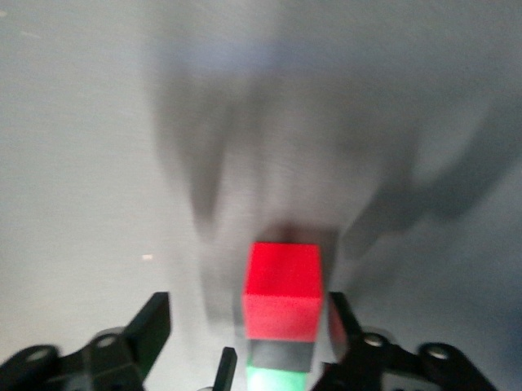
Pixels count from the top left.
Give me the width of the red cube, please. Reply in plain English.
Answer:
To fit around the red cube, the fingers should spread 3.4 cm.
